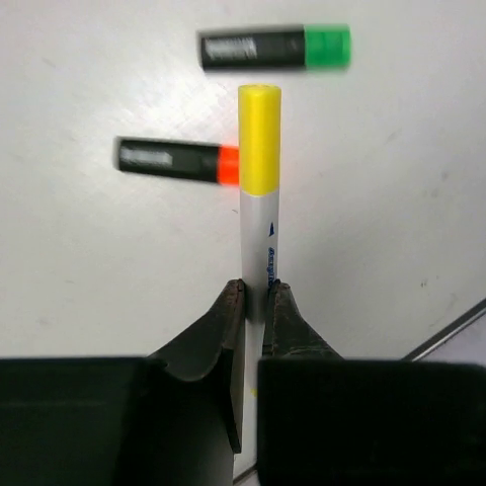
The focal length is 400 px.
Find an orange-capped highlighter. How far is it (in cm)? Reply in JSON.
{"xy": [176, 160], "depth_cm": 28.1}
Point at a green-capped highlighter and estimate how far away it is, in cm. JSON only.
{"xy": [274, 48], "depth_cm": 27.1}
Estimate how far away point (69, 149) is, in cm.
28.5
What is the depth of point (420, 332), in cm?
33.2
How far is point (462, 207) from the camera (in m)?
0.316
